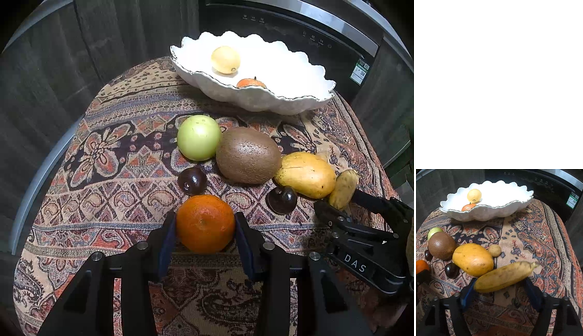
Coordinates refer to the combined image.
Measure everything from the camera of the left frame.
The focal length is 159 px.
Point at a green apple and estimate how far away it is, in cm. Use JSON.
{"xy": [199, 136], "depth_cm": 14.6}
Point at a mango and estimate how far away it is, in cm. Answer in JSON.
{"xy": [304, 174], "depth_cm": 13.3}
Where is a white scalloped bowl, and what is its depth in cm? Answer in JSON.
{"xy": [259, 100], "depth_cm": 15.2}
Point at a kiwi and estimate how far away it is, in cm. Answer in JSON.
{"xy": [247, 155], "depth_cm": 12.5}
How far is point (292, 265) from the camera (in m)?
0.063
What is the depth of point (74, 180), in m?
0.158
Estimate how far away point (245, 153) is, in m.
0.125
